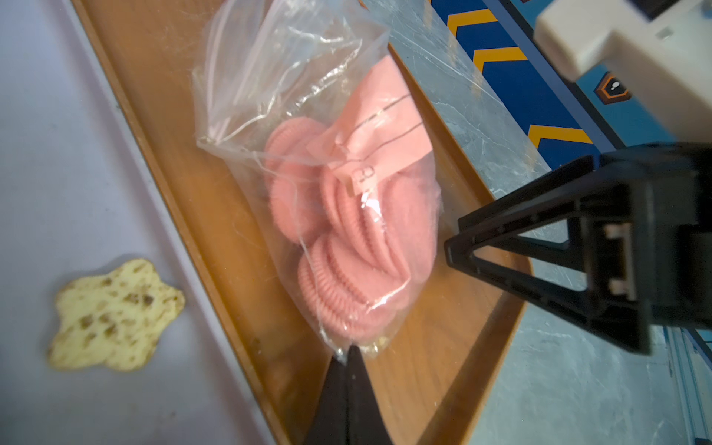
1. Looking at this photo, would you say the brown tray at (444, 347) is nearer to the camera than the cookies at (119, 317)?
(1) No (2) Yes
1
